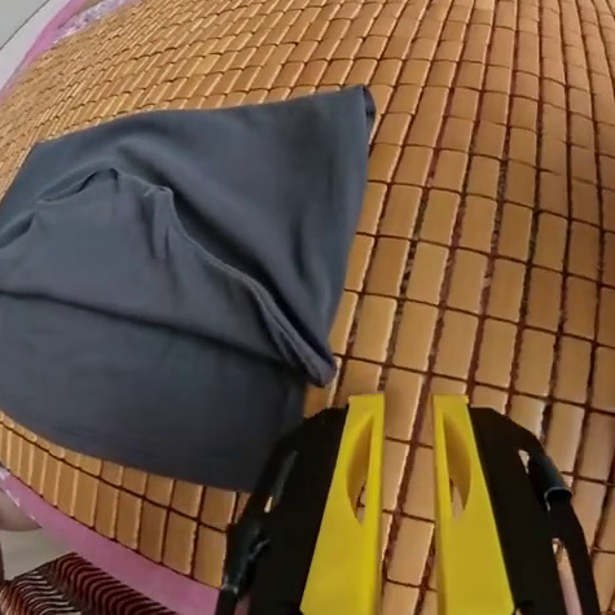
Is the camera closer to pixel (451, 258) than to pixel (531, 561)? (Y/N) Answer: N
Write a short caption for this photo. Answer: Gripper above dark cloth on a tiled mat
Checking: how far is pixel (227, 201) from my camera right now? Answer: 29.1cm
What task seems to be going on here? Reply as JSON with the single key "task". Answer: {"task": "folding a piece of cloth"}
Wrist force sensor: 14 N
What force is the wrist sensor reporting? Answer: The wrist sensor is reporting 14 N.
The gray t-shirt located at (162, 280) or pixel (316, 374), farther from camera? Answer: The gray t-shirt located at (162, 280)
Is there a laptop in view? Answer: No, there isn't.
